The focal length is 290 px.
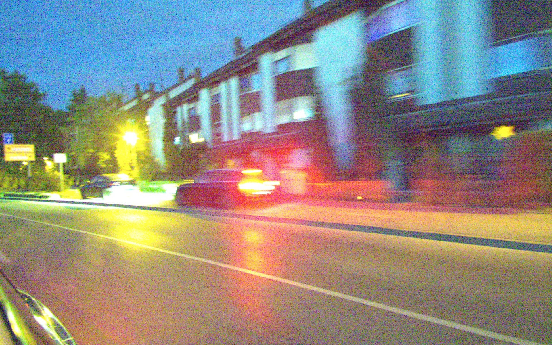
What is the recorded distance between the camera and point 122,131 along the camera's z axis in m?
26.7

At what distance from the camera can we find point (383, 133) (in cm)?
904

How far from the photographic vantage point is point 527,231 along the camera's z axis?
5724 mm

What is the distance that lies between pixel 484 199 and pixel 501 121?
2.41 meters

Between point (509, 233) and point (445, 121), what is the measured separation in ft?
15.5

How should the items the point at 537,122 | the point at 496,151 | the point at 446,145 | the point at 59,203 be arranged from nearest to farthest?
the point at 537,122 → the point at 496,151 → the point at 446,145 → the point at 59,203

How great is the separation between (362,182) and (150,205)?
9.31 m

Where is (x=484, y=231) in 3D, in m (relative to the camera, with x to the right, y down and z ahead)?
(4.33, 1.18, 5.84)

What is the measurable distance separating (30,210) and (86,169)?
18632 mm

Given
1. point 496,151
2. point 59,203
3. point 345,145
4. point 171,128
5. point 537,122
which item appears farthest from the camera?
point 171,128

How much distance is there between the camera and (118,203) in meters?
14.7

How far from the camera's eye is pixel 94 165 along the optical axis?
28728mm

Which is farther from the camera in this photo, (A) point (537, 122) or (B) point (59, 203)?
(B) point (59, 203)

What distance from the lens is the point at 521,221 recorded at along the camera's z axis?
6.43 metres

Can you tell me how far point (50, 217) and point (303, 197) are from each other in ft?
32.8

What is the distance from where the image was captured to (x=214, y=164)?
55.4ft

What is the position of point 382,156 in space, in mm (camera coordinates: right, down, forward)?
(3556, -477, 9172)

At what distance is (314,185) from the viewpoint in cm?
1207

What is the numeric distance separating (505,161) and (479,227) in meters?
5.17

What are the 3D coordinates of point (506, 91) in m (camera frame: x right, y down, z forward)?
(7.35, -2.42, 8.97)

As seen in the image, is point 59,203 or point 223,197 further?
point 59,203

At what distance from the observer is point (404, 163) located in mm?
11959

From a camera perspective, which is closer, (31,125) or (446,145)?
(446,145)
